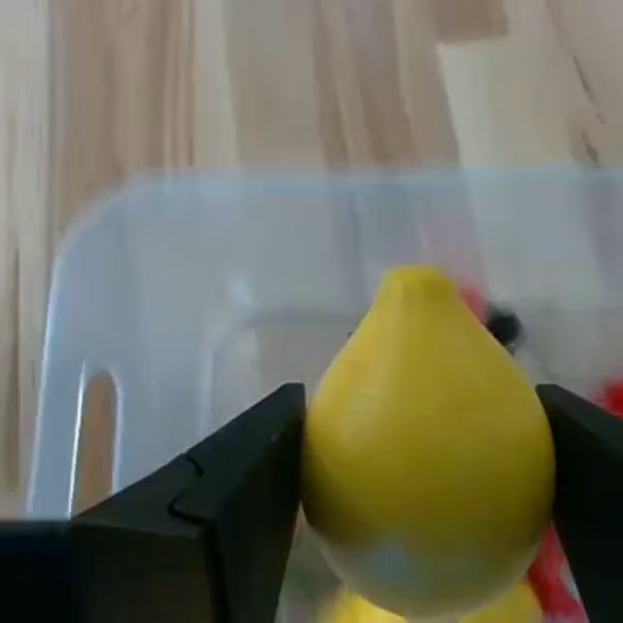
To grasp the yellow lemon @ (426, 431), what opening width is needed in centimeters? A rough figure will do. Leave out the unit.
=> 4
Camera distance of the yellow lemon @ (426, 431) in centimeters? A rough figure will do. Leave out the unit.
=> 8
